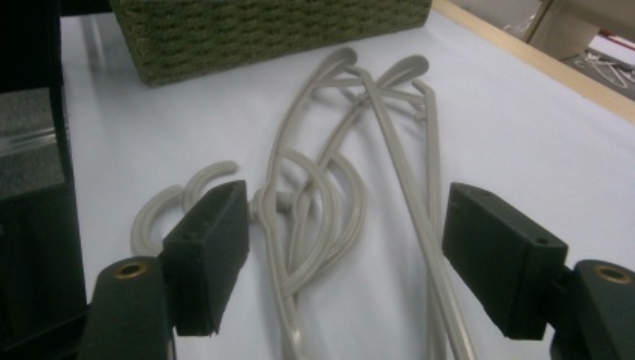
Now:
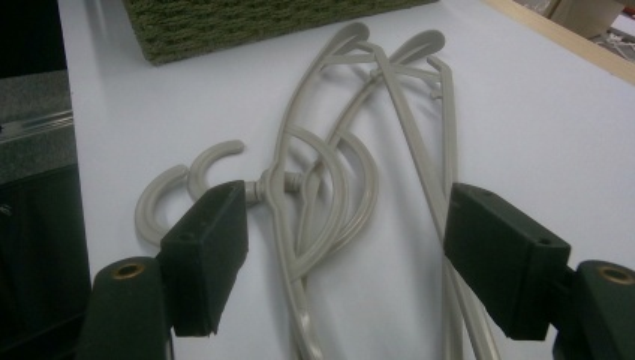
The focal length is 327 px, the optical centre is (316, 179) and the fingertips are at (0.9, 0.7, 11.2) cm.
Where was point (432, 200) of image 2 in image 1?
[416, 217]
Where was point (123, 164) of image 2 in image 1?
[119, 184]
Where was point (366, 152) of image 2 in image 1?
[354, 171]
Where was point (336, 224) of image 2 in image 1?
[326, 241]
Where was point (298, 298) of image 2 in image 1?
[290, 314]
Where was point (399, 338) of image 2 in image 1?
[386, 351]
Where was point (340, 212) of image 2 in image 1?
[330, 229]
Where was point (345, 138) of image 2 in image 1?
[334, 159]
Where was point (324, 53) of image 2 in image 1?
[314, 76]
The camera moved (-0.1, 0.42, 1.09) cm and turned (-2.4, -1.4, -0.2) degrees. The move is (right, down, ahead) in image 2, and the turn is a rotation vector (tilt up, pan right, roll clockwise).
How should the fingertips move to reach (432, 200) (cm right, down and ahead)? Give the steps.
Same point in image 1: (416, 217)
Lens distortion: small
With the camera's turn undone = (416, 217) rotated by (2.4, 1.4, 0.2) degrees = (424, 204)
Parallax in x = 424 − 432 = -8 px, too small to triangulate
Depth ≈ 22.5 cm
Right of the camera = (x − centre x) × depth / focal length = (432 − 316) × 22.5 / 327 = 8.0 cm
Down from the camera = (y − centre y) × depth / focal length = (200 − 179) × 22.5 / 327 = 1.4 cm
From the fingertips = (right, down, depth) − fingertips = (8.0, 1.4, 22.5) − (0.9, 0.7, 11.2) = (7.1, 0.7, 11.3) cm
Would closing now pinch that exact spot? no
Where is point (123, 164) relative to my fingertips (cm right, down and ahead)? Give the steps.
Same point in image 1: (119, 184)
Lens distortion: small
With the camera's turn undone = (119, 184) rotated by (2.4, 1.4, 0.2) degrees = (130, 170)
Parallax in x = 130 − 123 = 7 px, too small to triangulate
Depth ≈ 24.1 cm
Right of the camera ≈ -14.4 cm
Down from the camera ≈ -1.2 cm
From the fingertips = (right, down, depth) − fingertips = (-14.4, -1.2, 24.1) − (0.9, 0.7, 11.2) = (-15.3, -1.9, 12.9) cm
Would closing now pinch that exact spot? no
